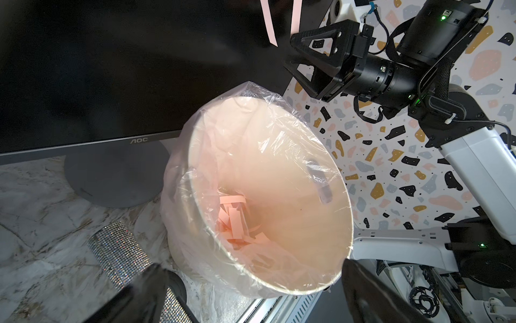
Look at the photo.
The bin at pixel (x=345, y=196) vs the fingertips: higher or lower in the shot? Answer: The bin at pixel (x=345, y=196) is higher in the shot.
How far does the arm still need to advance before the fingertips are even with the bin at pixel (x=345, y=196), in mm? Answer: Measured along the approach axis, the fingertips are short of the bin at pixel (x=345, y=196) by 188 mm.
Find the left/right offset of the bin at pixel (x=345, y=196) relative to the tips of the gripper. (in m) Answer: The lateral shift required before the jaws line up with the bin at pixel (x=345, y=196) is 0.152 m to the right.
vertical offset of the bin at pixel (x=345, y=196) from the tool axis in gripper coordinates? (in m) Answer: The gripper's vertical error to the bin at pixel (x=345, y=196), expressed in its own frame, is 0.088 m down.
